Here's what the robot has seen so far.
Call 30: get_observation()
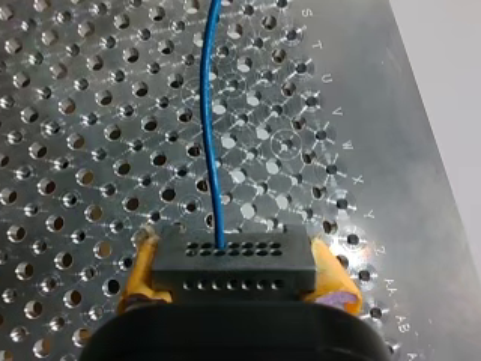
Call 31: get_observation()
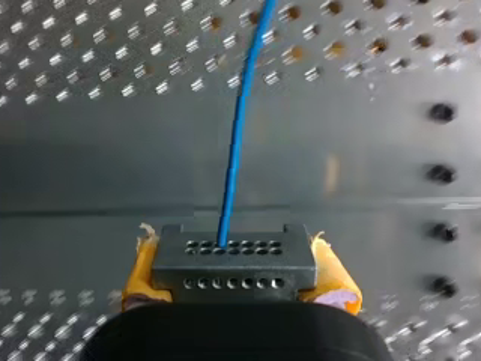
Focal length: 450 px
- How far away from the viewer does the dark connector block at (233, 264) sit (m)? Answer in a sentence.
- That's 0.117m.
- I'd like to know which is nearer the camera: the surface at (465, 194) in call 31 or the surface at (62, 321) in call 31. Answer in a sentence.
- That would be the surface at (465, 194) in call 31.
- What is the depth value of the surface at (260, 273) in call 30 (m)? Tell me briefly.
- 0.110m, roughly.
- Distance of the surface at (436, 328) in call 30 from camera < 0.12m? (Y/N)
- N
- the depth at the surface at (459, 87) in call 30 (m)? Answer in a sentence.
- The camera is 0.269m from the surface at (459, 87) in call 30.
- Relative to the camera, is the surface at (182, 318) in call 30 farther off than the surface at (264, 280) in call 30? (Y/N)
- N
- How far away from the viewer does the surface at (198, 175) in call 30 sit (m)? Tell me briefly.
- Roughly 0.245m.
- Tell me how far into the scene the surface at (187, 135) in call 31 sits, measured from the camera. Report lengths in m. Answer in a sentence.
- It's roughly 0.247m from the lens.
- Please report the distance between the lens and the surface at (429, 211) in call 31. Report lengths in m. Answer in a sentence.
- The surface at (429, 211) in call 31 sits about 0.232m away.
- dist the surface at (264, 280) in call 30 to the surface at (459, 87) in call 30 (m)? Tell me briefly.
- 0.214m
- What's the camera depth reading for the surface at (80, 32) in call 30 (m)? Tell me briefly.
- 0.252m from the camera.
